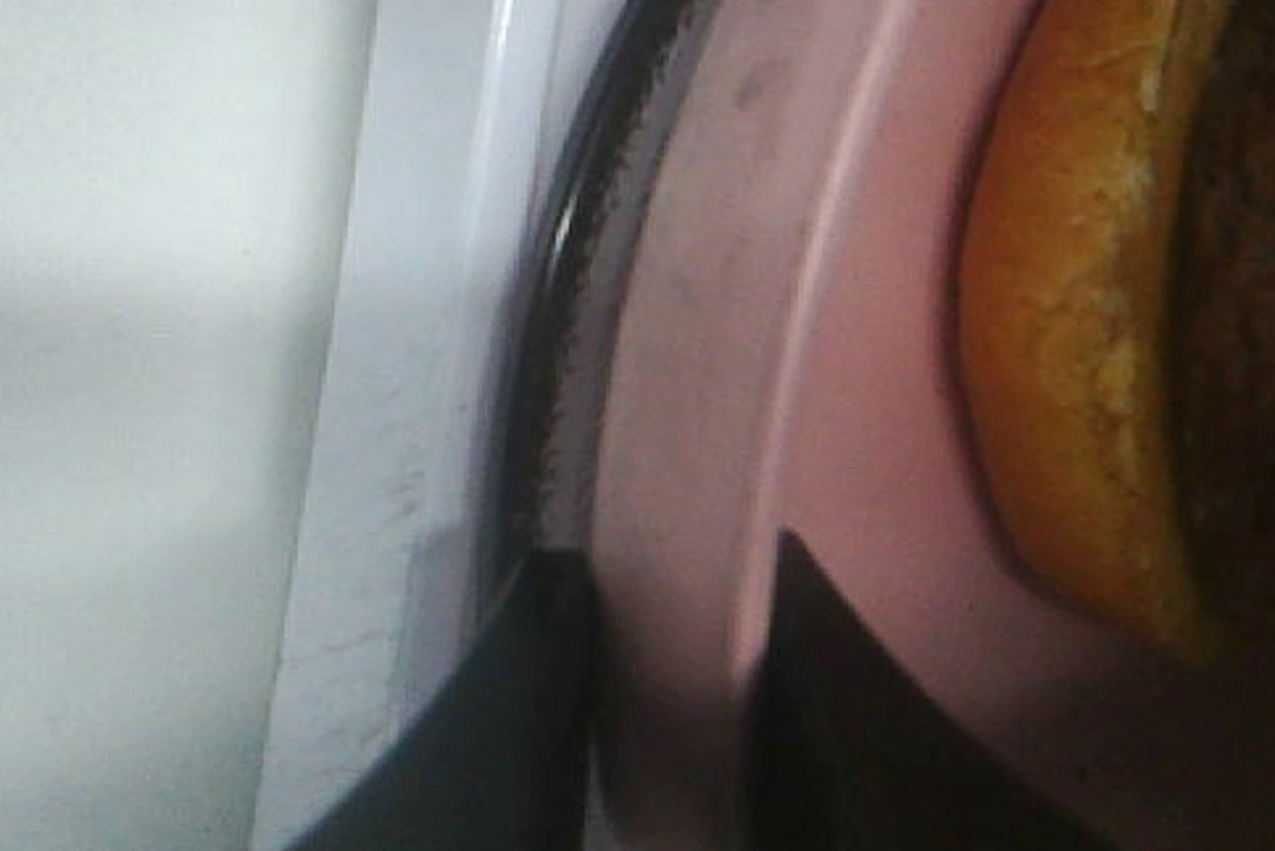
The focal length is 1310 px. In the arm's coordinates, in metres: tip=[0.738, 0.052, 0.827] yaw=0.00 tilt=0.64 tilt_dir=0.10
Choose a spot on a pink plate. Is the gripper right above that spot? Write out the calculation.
Pink plate: pixel (783, 393)
Where the gripper would land: (473, 518)
Offset right in the picture ≈ -0.003 m
Offset up in the picture ≈ 0.031 m
Picture right, in the arm's axes = (cos(yaw), sin(yaw)) = (cos(0.00), sin(0.00)) = (1.000, 0.000)
Picture up, in the arm's axes = (-sin(yaw), cos(yaw)) = (0.000, 1.000)
Move = offset right × picture right + offset up × picture up = -0.003 × (1.000, 0.000) + 0.031 × (0.000, 1.000) = (-0.003, 0.031) m
Target = tip + move = (0.738, 0.052) + (-0.003, 0.031) = (0.735, 0.083) m
Distance to move = √((-0.003)² + 0.031²) = 0.031 m
Lined up (within 0.02 m)? 0.031 ≥ 0.02, so no
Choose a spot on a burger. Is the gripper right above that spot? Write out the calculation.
Burger: pixel (1218, 275)
Where the gripper would land: (473, 518)
Offset right in the picture ≈ 0.072 m
Offset up in the picture ≈ 0.025 m
Picture right, in the arm's axes = (cos(yaw), sin(yaw)) = (cos(0.00), sin(0.00)) = (1.000, 0.000)
Picture up, in the arm's axes = (-sin(yaw), cos(yaw)) = (0.000, 1.000)
Move = offset right × picture right + offset up × picture up = 0.072 × (1.000, 0.000) + 0.025 × (0.000, 1.000) = (0.072, 0.025) m
Target = tip + move = (0.738, 0.052) + (0.072, 0.025) = (0.810, 0.077) m
Distance to move = √(0.072² + 0.025²) = 0.076 m
Lined up (within 0.02 m)? 0.076 ≥ 0.02, so no
